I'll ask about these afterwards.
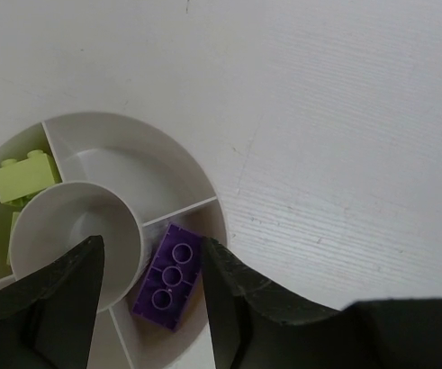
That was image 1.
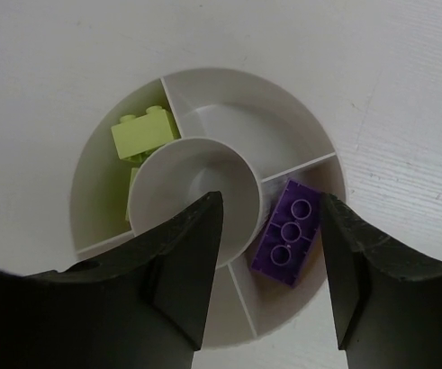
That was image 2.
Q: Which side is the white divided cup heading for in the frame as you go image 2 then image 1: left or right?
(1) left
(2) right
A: (1) left
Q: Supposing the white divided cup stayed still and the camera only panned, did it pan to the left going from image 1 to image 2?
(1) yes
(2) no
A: (1) yes
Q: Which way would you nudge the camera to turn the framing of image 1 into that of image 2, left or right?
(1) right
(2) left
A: (2) left
